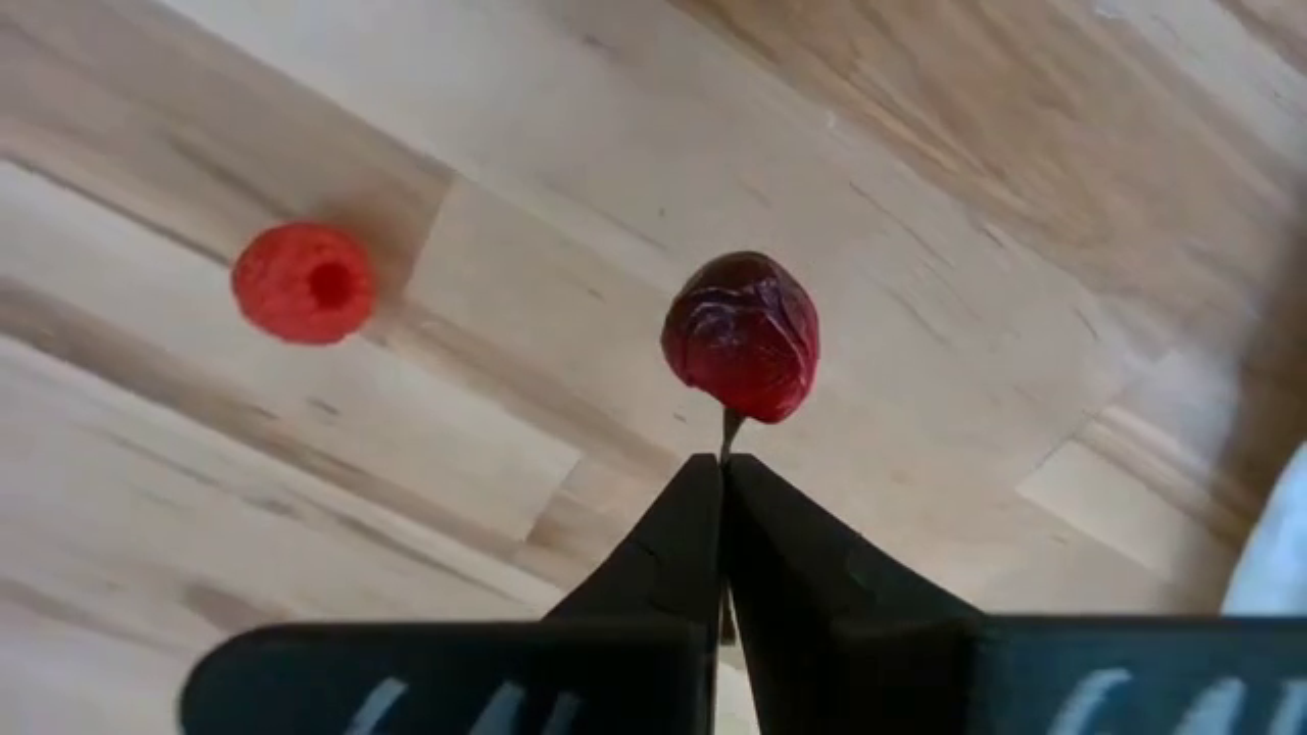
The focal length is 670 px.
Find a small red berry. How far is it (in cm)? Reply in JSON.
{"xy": [301, 272], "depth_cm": 11.6}
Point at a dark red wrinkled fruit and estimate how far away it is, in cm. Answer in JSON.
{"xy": [742, 344], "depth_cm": 10.2}
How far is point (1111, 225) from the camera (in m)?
0.122
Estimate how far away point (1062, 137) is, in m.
0.115
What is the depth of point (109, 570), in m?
0.184
